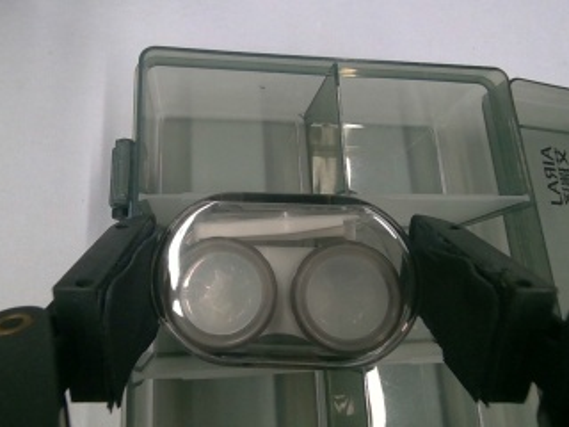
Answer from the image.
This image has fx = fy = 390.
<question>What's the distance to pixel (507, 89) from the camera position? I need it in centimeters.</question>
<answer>Around 14.7 cm.</answer>
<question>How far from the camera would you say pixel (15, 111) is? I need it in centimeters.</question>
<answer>Approximately 14.4 cm.</answer>
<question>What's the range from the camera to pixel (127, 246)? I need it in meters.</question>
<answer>Looks like 0.075 m.</answer>
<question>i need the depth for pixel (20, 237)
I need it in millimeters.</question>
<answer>Its depth is about 134 mm.</answer>
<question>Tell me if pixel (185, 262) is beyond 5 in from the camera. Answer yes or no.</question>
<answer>No.</answer>
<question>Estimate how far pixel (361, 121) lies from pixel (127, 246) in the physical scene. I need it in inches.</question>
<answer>My estimate is 5.1 in.</answer>
